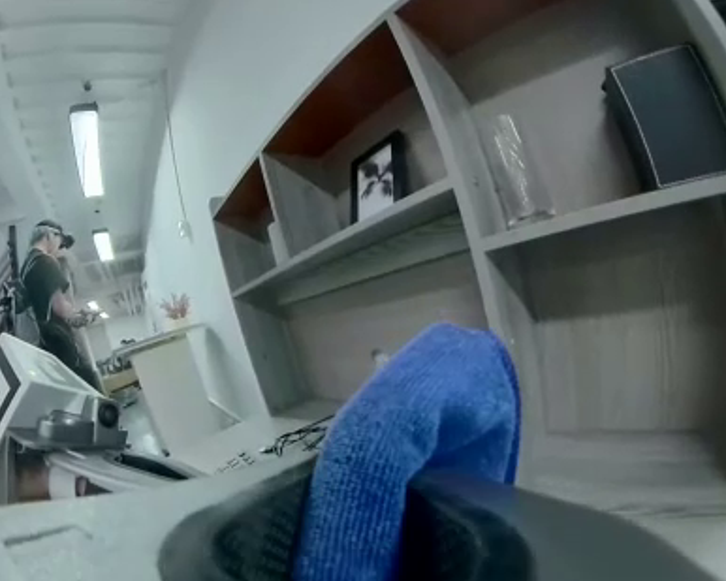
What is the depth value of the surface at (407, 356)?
9.5 centimetres

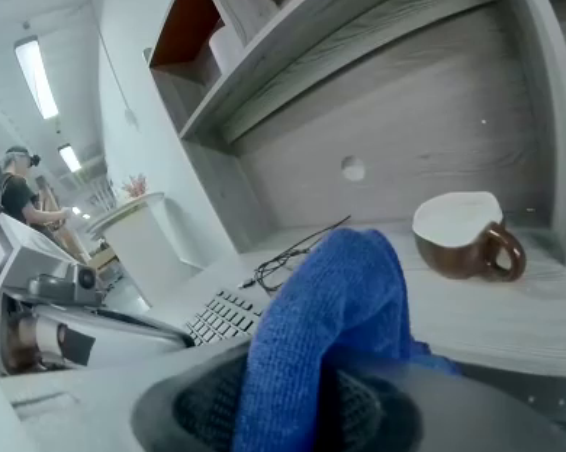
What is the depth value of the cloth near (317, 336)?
7.5 centimetres

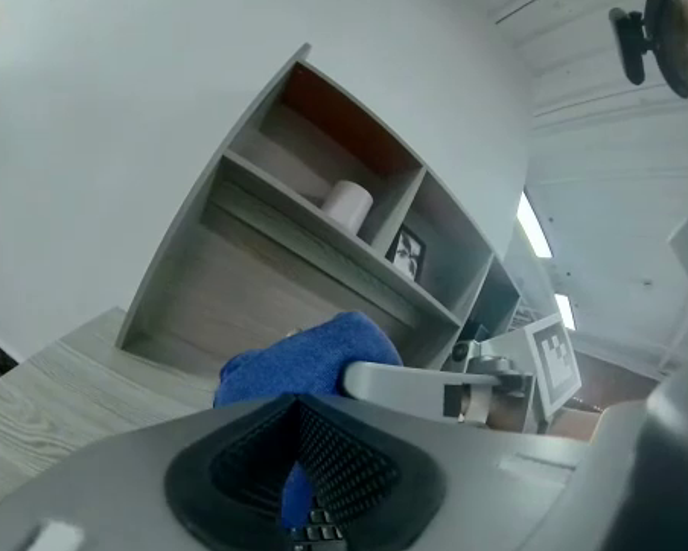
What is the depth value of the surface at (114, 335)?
24.1 centimetres

